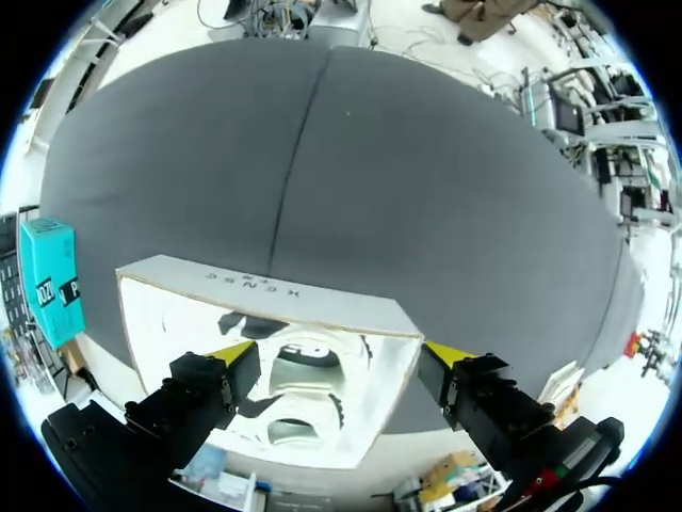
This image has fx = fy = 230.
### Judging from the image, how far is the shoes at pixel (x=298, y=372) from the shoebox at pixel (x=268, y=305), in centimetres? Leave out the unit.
11.5

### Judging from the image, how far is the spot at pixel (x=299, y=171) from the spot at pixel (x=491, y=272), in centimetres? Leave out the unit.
32.8

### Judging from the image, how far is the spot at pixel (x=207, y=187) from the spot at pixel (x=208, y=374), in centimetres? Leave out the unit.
28.1

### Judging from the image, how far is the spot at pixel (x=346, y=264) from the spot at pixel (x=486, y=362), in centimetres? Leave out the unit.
23.1

